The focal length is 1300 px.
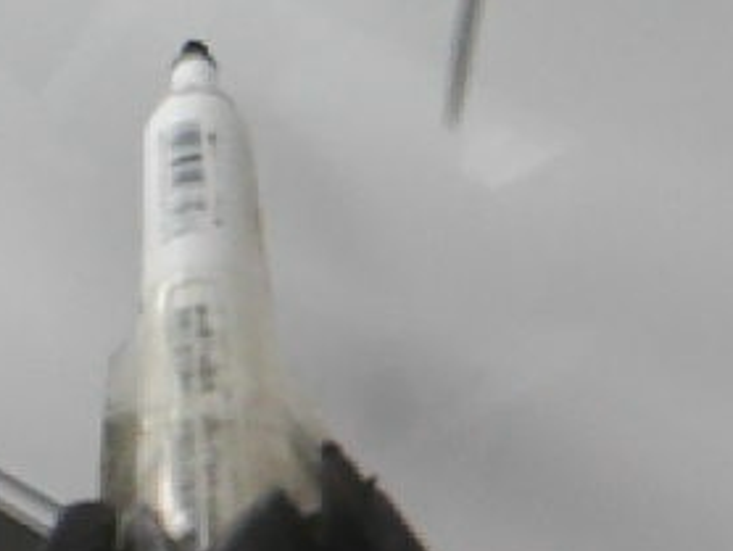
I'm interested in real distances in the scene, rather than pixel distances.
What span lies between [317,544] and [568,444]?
0.19 meters

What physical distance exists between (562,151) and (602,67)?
20 millimetres

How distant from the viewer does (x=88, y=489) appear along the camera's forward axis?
0.38 metres

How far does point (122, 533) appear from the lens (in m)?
0.11

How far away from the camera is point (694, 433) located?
27.4 centimetres

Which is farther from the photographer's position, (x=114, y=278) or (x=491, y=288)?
(x=114, y=278)

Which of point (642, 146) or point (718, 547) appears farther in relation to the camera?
point (718, 547)

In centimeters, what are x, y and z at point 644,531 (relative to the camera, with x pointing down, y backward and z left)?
(5.6, -29.6, -6.0)

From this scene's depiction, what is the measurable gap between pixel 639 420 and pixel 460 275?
4.7 cm

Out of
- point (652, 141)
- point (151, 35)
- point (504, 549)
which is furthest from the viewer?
point (504, 549)

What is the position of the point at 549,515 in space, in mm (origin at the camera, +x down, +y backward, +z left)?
(54, -305, -41)

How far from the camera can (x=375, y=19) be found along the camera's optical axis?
24.5cm

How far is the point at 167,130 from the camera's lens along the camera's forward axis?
164 millimetres

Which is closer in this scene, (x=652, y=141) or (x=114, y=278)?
(x=652, y=141)

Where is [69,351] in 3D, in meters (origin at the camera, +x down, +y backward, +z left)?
(0.021, -0.344, 0.080)

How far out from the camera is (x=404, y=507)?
32.5 cm

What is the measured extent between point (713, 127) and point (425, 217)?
6.1 centimetres

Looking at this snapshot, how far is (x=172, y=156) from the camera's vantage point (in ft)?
0.52

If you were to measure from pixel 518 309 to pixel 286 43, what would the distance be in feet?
0.24

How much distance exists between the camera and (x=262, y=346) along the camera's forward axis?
0.448ft

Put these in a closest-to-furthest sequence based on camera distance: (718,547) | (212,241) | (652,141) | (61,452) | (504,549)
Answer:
(212,241) → (652,141) → (718,547) → (504,549) → (61,452)

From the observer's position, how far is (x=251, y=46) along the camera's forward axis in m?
0.26

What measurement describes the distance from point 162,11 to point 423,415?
4.33 inches
